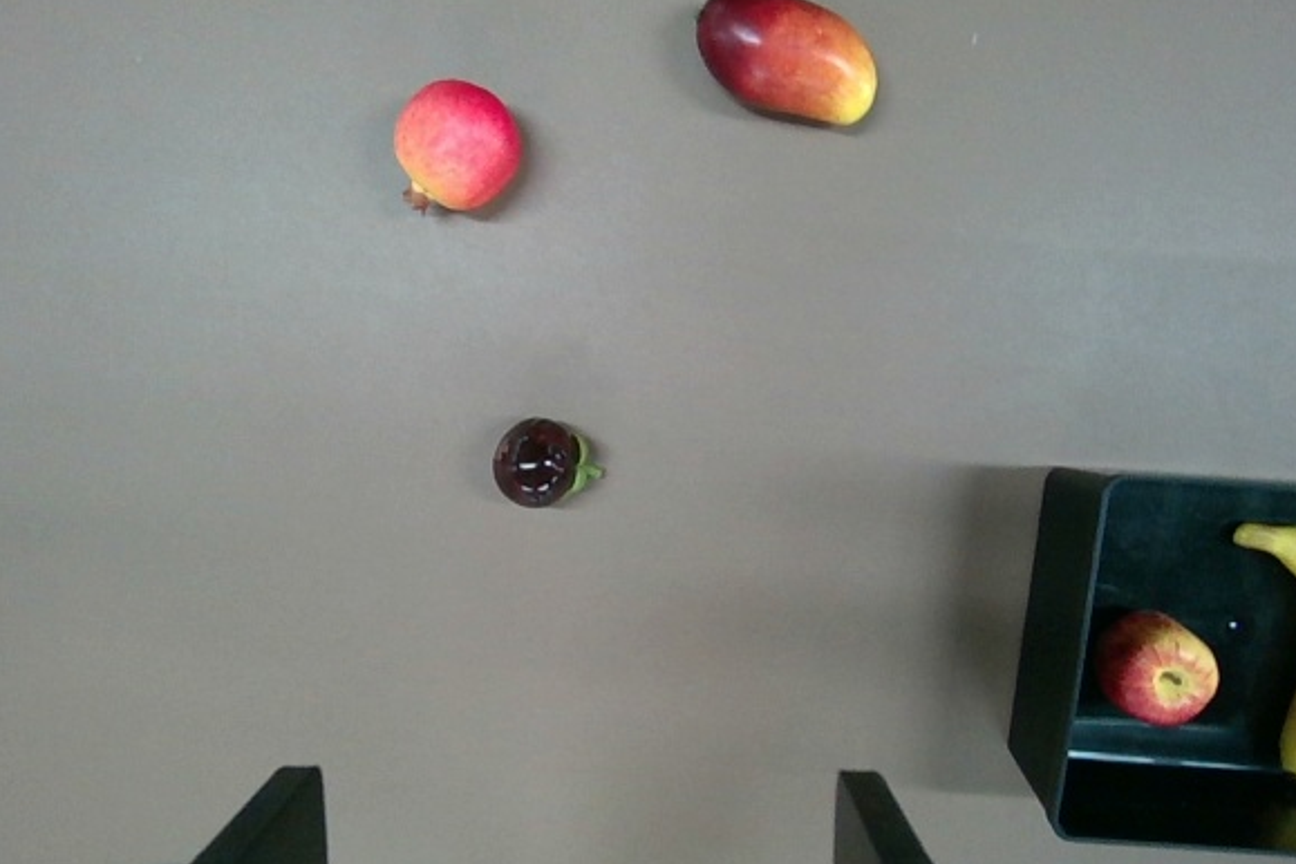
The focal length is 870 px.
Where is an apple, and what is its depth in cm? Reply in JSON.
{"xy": [1158, 668], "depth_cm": 57.3}
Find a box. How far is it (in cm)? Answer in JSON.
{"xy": [1050, 639], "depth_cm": 58.0}
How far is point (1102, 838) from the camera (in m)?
0.549
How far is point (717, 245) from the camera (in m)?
0.602
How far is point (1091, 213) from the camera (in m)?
0.589
